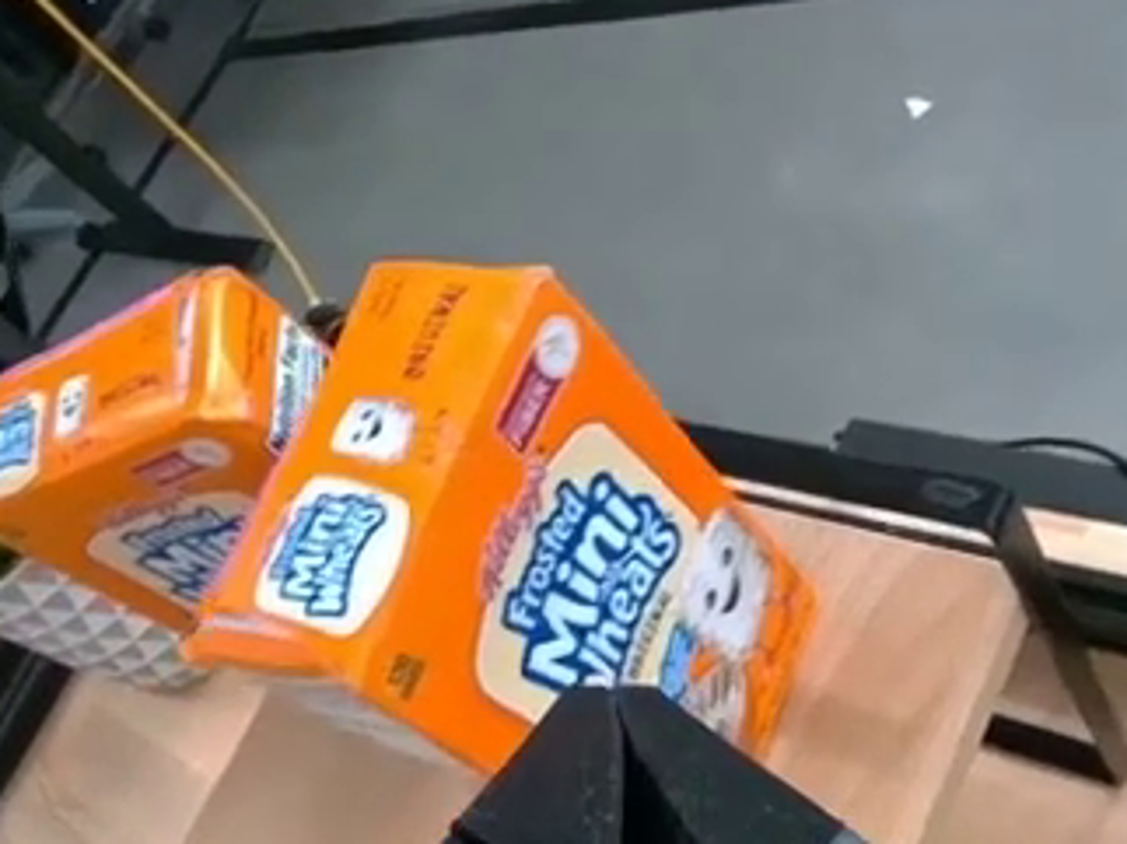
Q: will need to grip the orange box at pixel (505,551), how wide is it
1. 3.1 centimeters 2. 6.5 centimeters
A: 2.
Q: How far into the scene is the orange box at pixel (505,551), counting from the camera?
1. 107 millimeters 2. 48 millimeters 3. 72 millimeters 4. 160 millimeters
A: 4.
